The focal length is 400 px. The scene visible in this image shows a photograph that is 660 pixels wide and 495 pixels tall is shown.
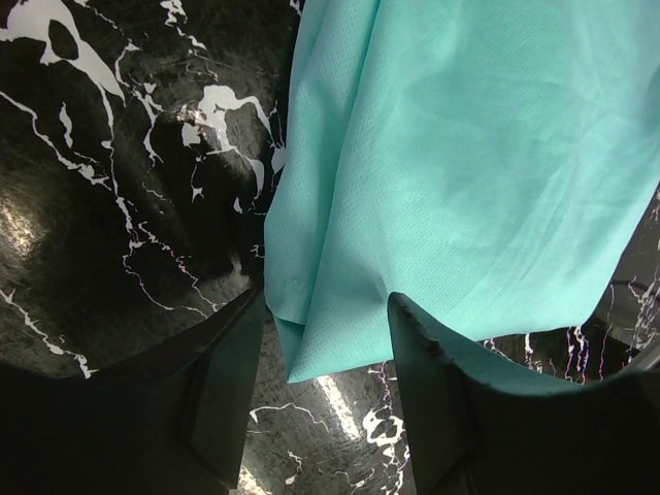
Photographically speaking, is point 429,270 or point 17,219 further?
point 429,270

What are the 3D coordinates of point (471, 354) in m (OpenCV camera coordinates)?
(0.032, 0.023, 0.091)

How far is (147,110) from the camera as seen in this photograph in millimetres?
128

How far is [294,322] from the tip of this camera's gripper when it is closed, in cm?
1.7

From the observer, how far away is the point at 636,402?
0.034 meters

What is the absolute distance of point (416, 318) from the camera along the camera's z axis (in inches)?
4.61

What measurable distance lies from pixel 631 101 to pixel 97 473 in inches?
10.93

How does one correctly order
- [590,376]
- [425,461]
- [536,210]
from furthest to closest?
[590,376] > [536,210] > [425,461]

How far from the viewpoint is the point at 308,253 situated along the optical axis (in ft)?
0.485

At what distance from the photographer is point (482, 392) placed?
0.064 metres

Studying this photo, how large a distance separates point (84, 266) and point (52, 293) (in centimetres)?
1.3

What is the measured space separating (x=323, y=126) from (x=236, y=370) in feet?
0.276

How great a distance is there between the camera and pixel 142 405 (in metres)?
0.054

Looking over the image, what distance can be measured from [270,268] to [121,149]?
0.063 metres

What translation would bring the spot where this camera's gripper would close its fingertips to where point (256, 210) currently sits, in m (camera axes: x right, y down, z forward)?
(-0.028, -0.035, 0.009)

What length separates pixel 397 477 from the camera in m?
0.276

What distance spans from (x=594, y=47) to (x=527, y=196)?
79mm

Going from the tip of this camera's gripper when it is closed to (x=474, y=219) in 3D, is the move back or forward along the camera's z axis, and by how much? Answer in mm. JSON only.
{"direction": "forward", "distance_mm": 20}

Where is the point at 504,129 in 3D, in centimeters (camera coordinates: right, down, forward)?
(7.3, -5.2, 16.9)

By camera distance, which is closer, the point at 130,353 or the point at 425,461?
the point at 425,461

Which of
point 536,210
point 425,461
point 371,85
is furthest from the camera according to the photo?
point 536,210

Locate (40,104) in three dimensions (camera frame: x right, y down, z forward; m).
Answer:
(-0.084, -0.042, 0.115)

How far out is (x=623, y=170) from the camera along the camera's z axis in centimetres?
22.1

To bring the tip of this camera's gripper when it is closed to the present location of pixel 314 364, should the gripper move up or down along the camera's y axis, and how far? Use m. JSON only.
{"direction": "down", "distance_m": 0.025}

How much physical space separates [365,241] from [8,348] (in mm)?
126

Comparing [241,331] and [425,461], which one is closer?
[425,461]

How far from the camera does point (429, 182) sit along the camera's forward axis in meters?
0.153
